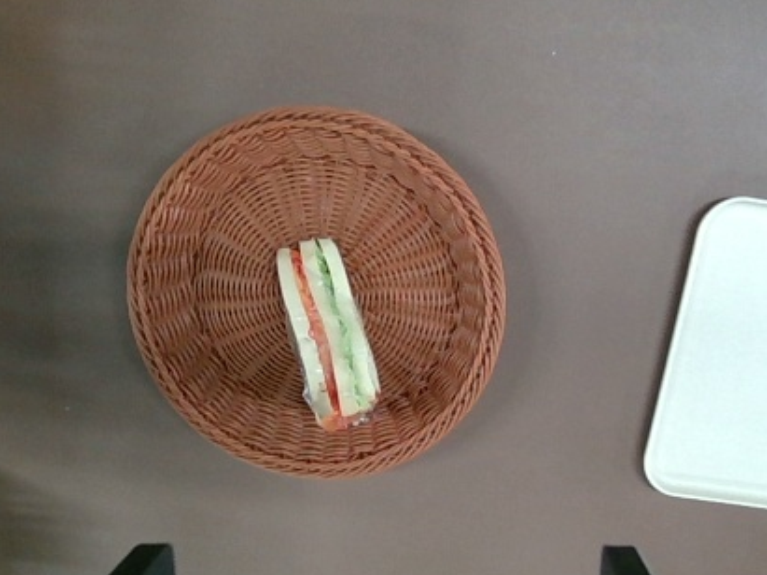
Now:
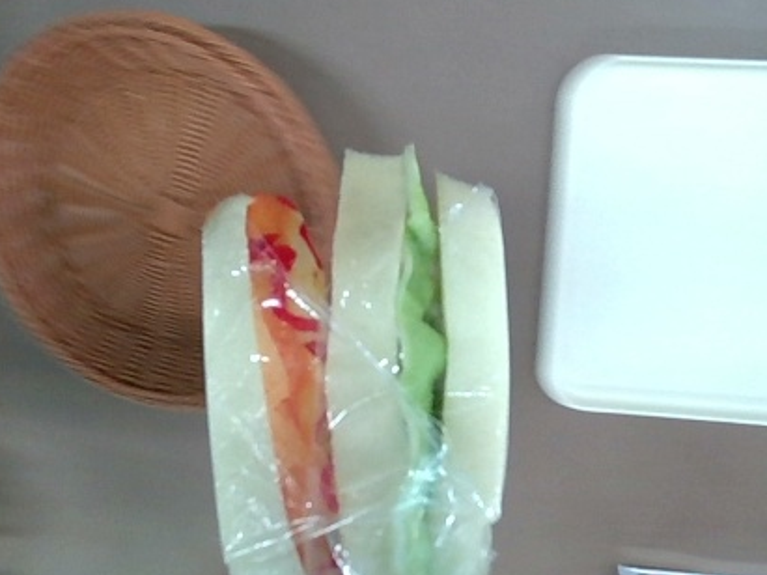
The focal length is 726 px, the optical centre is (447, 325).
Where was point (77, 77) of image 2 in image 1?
[259, 156]
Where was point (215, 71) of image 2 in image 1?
[397, 168]
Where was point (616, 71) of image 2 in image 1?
[748, 211]
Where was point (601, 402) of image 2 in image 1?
[688, 489]
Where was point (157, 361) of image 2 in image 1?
[280, 427]
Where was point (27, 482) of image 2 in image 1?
[94, 541]
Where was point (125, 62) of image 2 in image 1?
[309, 149]
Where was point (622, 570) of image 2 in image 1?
out of view
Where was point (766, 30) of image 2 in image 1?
out of view
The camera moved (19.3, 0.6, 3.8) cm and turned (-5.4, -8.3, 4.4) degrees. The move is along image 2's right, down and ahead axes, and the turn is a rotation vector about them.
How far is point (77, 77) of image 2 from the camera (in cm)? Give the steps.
Same point in image 1: (259, 156)
Lens distortion: small
Without the rotation = (259, 156) rotated by (5.4, 8.3, -4.4) degrees = (350, 99)
Parallax in x = 350 − 77 = 273 px
Pixels from centre = 350 − 447 = -97 px
Depth = (focal length × move right − pixels from centre × move ahead) / parallax = (726 × 19.3 − (-97) × 3.8) / 273 = (14011.8 − (-368.6)) / 273 = 14380.4 / 273 = 52.7 cm
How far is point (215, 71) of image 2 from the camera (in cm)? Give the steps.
Same point in image 1: (397, 168)
Lens distortion: small
Without the rotation = (397, 168) rotated by (5.4, 8.3, -4.4) degrees = (488, 95)
Parallax in x = 488 − 215 = 273 px
Pixels from centre = 488 − 447 = 41 px
Depth = (focal length × move right − pixels from centre × move ahead) / parallax = (726 × 19.3 − 41 × 3.8) / 273 = (14011.8 − 155.8) / 273 = 13856 / 273 = 50.8 cm
